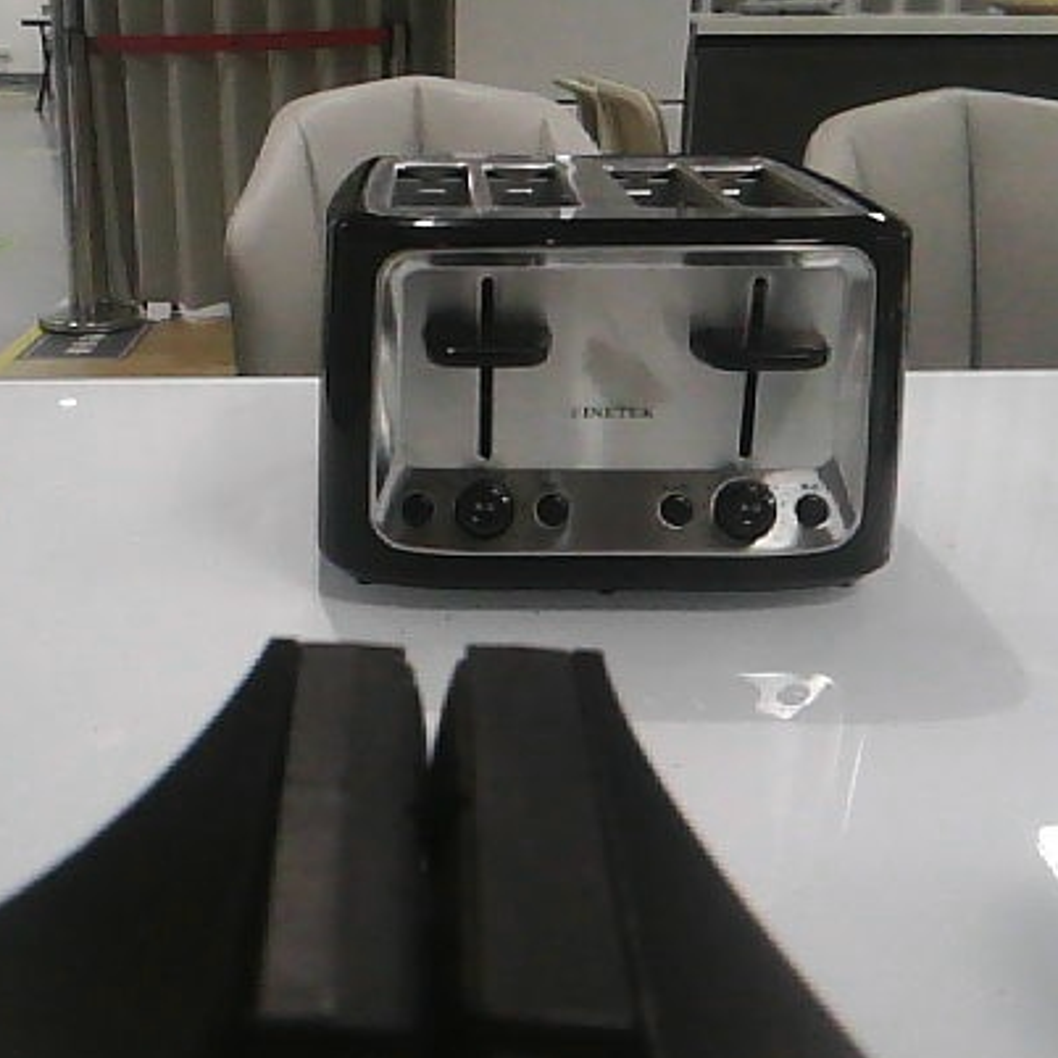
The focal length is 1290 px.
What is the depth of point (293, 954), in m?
0.077
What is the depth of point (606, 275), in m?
0.546
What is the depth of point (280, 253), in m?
1.399
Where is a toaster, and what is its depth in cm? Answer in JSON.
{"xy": [611, 372], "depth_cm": 56.0}
